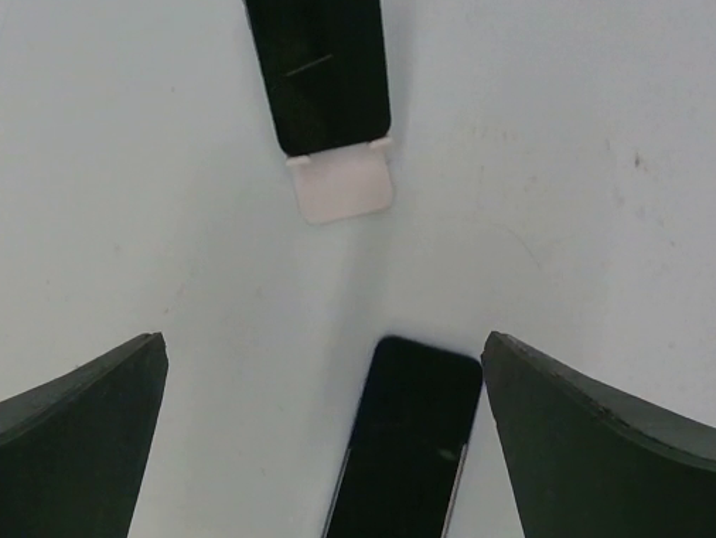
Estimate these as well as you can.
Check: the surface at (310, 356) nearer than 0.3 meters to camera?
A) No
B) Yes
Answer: A)
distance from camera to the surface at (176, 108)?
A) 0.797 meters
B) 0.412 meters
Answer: B)
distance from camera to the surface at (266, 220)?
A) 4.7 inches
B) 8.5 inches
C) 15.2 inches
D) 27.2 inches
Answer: C)
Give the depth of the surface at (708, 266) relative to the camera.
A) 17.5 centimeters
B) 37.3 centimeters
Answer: B)
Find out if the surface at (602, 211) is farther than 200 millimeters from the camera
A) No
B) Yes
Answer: B)
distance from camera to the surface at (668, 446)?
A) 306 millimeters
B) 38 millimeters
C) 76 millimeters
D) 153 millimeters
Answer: C)
